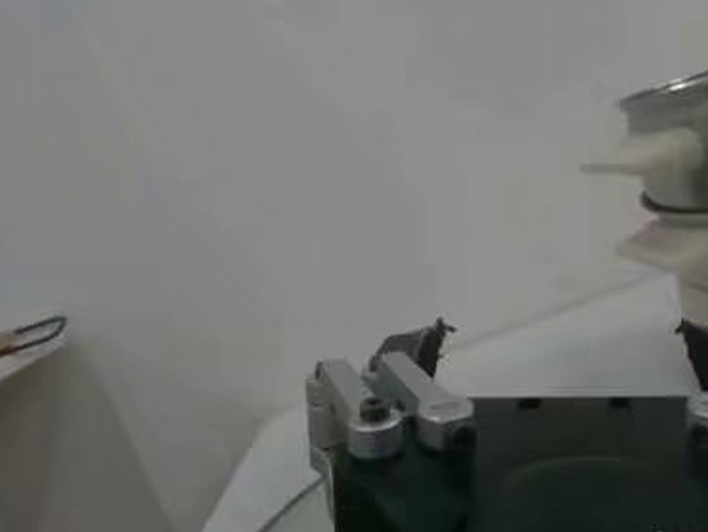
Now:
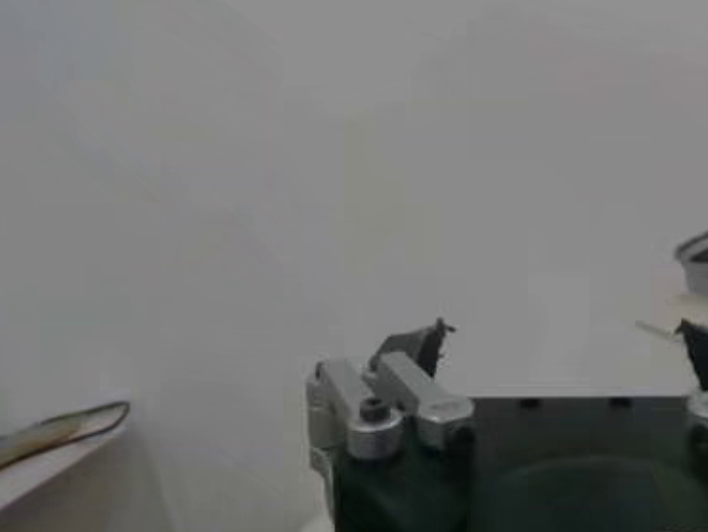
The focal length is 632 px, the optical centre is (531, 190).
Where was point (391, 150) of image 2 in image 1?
[320, 38]
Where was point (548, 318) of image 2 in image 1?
[493, 203]
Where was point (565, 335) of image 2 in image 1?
[511, 219]
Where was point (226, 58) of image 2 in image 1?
out of view
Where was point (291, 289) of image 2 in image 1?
[227, 189]
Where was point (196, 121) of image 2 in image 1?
[102, 15]
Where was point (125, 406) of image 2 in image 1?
[61, 322]
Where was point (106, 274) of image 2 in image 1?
[21, 185]
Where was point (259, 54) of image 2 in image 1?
out of view
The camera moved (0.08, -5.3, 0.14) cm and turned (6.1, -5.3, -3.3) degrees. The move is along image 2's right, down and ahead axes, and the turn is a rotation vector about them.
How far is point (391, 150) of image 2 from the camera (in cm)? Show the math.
Same point in image 1: (320, 38)
Lens distortion: small
Corrected for the turn = (320, 38) rotated by (-6.1, 5.3, 3.3) degrees = (393, 101)
Shift in y = 101 - 150 = -49 px
Pixels from centre = 101 - 190 = -89 px
Depth = (focal length × move down - pixels from centre × move ahead) / shift = (632 × (-5.3) - (-89) × 0.14) / (-49) = (-3349.6 - (-12.46)) / (-49) = -3337.14 / (-49) = 68.1 cm
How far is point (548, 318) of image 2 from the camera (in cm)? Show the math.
Same point in image 1: (493, 203)
Lens distortion: small
Corrected for the turn = (493, 203) rotated by (-6.1, 5.3, 3.3) degrees = (549, 270)
Shift in y = 270 - 318 = -48 px
Pixels from centre = 270 - 190 = 80 px
Depth = (focal length × move down - pixels from centre × move ahead) / shift = (632 × (-5.3) - 80 × 0.14) / (-48) = (-3349.6 - 11.2) / (-48) = -3360.8 / (-48) = 70.0 cm
